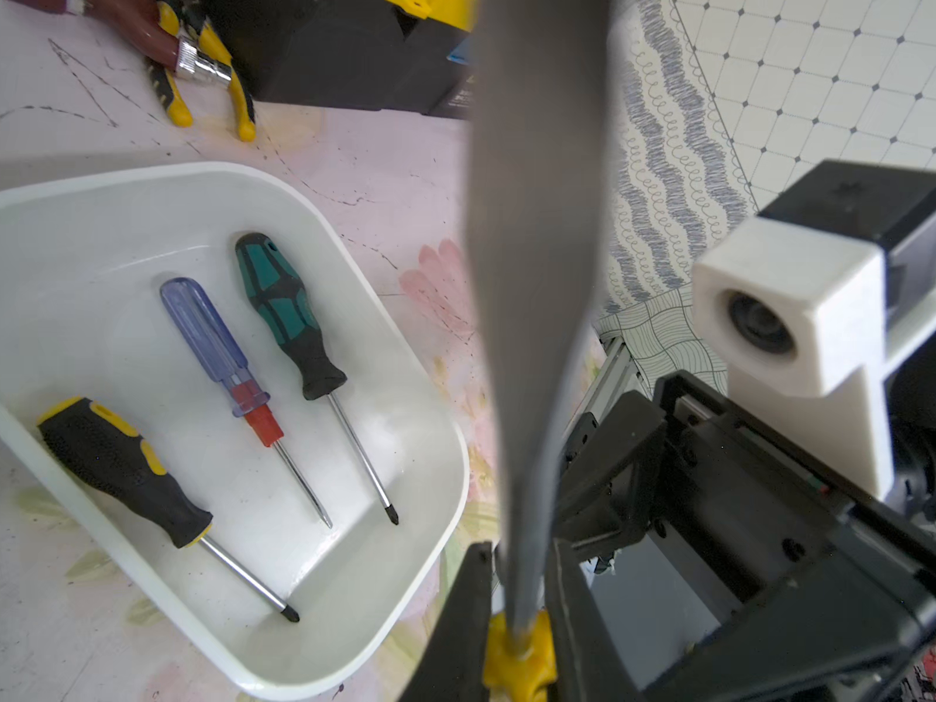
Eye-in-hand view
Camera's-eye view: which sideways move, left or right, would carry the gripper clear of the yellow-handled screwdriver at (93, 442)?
Right
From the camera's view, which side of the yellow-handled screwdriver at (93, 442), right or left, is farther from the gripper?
Left
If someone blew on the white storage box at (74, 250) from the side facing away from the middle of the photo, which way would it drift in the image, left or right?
Right
